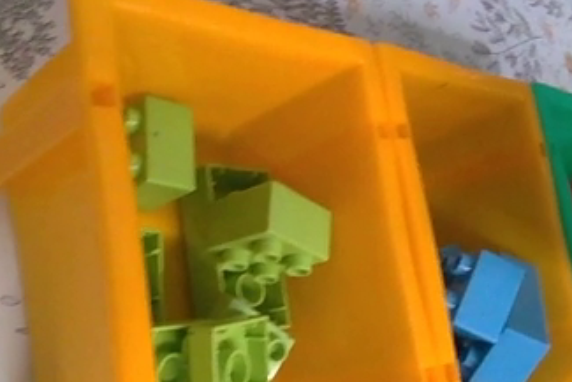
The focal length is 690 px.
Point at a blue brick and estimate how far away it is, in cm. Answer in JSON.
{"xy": [495, 282], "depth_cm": 26.4}
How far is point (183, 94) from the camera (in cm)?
24.0
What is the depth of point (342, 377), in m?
0.25
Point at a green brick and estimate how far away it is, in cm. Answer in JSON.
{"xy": [159, 124], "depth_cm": 23.4}
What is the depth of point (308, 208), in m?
0.24
